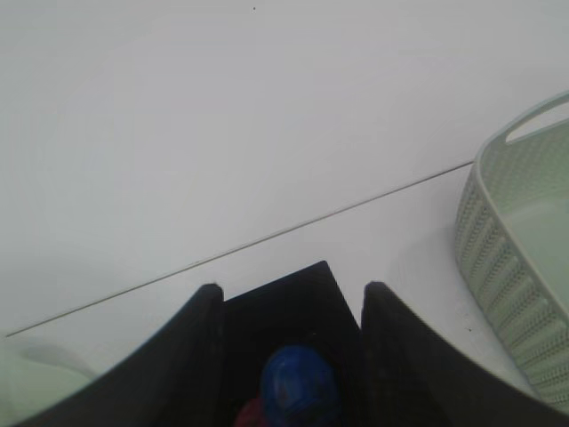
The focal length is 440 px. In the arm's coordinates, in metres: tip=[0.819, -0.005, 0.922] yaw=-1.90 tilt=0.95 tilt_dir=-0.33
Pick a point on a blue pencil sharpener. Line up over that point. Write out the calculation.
Blue pencil sharpener: at (300, 387)
Where the gripper would land: (291, 391)
Offset right in the picture ≈ 0.004 m
Offset up in the picture ≈ 0.003 m
Picture right, in the arm's axes = (cos(yaw), sin(yaw)) = (cos(-1.90), sin(-1.90)) = (-0.323, -0.946)
Picture up, in the arm's axes = (-sin(yaw), cos(yaw)) = (0.946, -0.323)
Move = offset right × picture right + offset up × picture up = 0.004 × (-0.323, -0.946) + 0.003 × (0.946, -0.323) = (0.002, -0.005) m
Target = tip + move = (0.819, -0.005) + (0.002, -0.005) = (0.821, -0.010) m
Length of the move = √(0.002² + (-0.005)²) = 0.005 m
Lined up to begin with (within 0.02 m)? 0.005 < 0.02, so yes
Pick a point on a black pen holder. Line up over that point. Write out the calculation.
Black pen holder: at (293, 307)
Where the gripper would land: (291, 391)
Offset right in the picture ≈ 0.001 m
Offset up in the picture ≈ 0.030 m
Picture right, in the arm's axes = (cos(yaw), sin(yaw)) = (cos(-1.90), sin(-1.90)) = (-0.323, -0.946)
Picture up, in the arm's axes = (-sin(yaw), cos(yaw)) = (0.946, -0.323)
Move = offset right × picture right + offset up × picture up = 0.001 × (-0.323, -0.946) + 0.030 × (0.946, -0.323) = (0.028, -0.011) m
Target = tip + move = (0.819, -0.005) + (0.028, -0.011) = (0.847, -0.016) m
Length of the move = √(0.028² + (-0.011)²) = 0.030 m
Lined up to begin with (within 0.02 m)? 0.030 ≥ 0.02, so no
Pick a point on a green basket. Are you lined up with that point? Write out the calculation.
Green basket: at (516, 268)
Where the gripper would land: (291, 391)
Offset right in the picture ≈ 0.109 m
Offset up in the picture ≈ 0.051 m
Picture right, in the arm's axes = (cos(yaw), sin(yaw)) = (cos(-1.90), sin(-1.90)) = (-0.323, -0.946)
Picture up, in the arm's axes = (-sin(yaw), cos(yaw)) = (0.946, -0.323)
Move = offset right × picture right + offset up × picture up = 0.109 × (-0.323, -0.946) + 0.051 × (0.946, -0.323) = (0.013, -0.120) m
Target = tip + move = (0.819, -0.005) + (0.013, -0.120) = (0.832, -0.125) m
Length of the move = √(0.013² + (-0.120)²) = 0.121 m
Lined up (within 0.02 m)? 0.121 ≥ 0.02, so no
